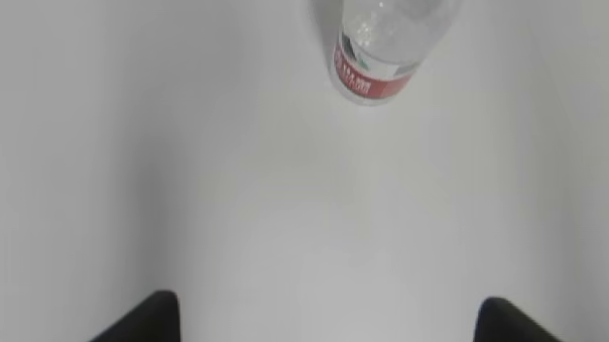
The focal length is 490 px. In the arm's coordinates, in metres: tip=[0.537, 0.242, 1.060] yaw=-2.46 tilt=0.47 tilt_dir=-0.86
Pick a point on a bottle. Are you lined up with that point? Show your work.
Bottle: at (387, 38)
Going straight down, the gripper lands at: (333, 263)
Error right in the picture ≈ 0.030 m
Error up in the picture ≈ 0.131 m
Picture right, in the arm's axes = (cos(yaw), sin(yaw)) = (cos(-2.46), sin(-2.46)) = (-0.777, -0.630)
Picture up, in the arm's axes = (-sin(yaw), cos(yaw)) = (0.630, -0.777)
Move = error right · picture right + error up · picture up = 0.030 · (-0.777, -0.630) + 0.131 · (0.630, -0.777) = (0.059, -0.121) m
New position = tip + move = (0.537, 0.242) + (0.059, -0.121) = (0.596, 0.121) m
Length of the move = √(0.059² + (-0.121)²) = 0.135 m
Lined up (within 0.02 m)? 0.135 ≥ 0.02, so no
